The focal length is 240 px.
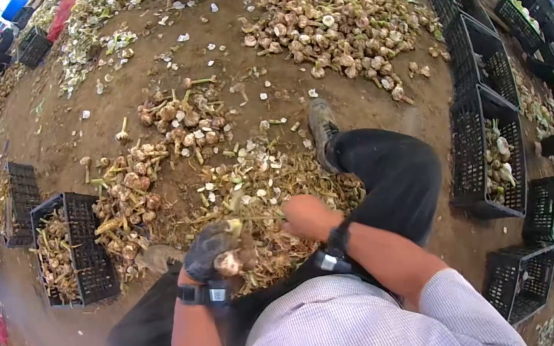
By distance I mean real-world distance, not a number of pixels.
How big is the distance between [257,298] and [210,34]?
39.64 inches

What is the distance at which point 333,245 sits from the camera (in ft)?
1.321

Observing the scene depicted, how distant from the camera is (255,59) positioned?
0.885 metres

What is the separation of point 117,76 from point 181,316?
1.096 m

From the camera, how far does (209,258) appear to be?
1.143 ft

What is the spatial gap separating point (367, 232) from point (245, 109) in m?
0.647

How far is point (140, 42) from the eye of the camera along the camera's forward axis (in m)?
0.912

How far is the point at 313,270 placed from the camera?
419 millimetres

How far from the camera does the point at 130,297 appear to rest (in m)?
0.726

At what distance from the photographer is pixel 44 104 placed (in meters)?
0.899

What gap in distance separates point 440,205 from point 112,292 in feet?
4.205

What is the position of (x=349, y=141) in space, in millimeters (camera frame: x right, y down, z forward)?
(198, -89, 636)

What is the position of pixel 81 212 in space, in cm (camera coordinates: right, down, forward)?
(-71.9, 12.7, 67.0)

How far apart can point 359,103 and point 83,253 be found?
1156mm

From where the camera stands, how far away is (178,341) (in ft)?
0.982

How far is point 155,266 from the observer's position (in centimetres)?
68.6

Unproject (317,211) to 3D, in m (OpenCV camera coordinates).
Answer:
(0.076, 0.070, 0.443)
